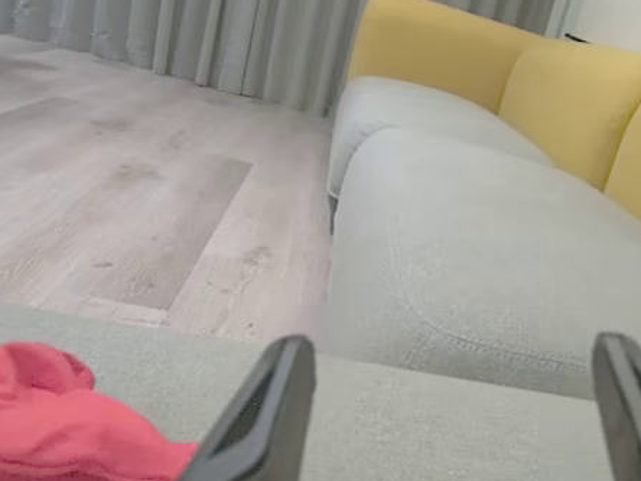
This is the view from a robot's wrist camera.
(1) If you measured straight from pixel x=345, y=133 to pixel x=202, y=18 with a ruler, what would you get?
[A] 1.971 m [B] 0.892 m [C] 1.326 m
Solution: A
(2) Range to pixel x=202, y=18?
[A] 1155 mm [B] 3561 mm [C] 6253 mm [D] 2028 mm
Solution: B
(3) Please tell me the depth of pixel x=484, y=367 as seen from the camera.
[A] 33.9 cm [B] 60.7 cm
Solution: B
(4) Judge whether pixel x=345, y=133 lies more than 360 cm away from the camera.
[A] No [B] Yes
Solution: A
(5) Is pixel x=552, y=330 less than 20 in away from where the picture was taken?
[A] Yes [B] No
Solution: B
